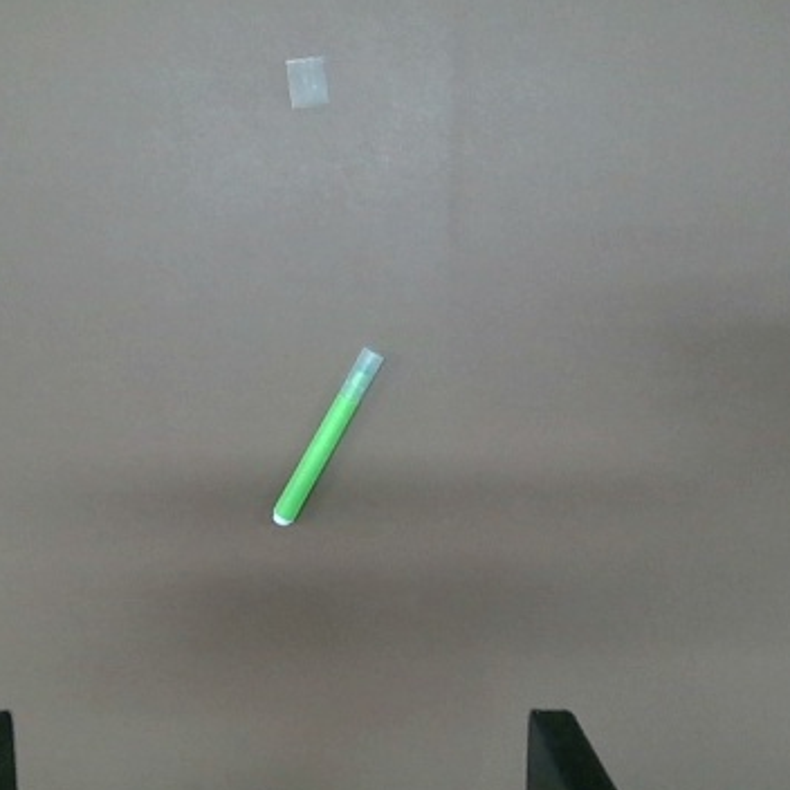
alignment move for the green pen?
13 mm right; 9 mm up
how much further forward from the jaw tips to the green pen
418 mm
